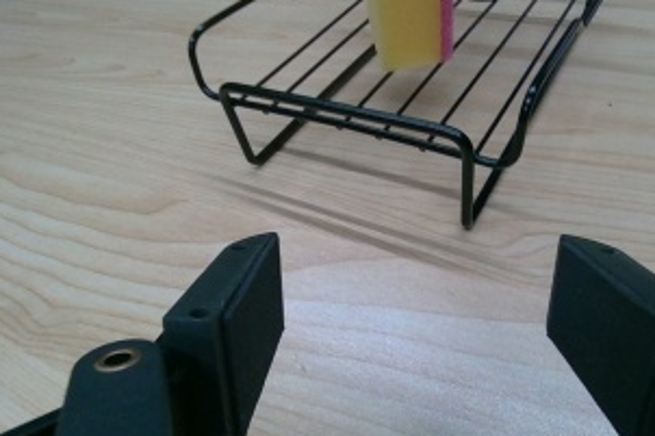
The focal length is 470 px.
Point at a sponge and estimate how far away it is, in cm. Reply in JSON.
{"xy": [413, 27], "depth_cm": 18.5}
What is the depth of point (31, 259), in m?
0.20
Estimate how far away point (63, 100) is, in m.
0.30
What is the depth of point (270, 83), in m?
0.28
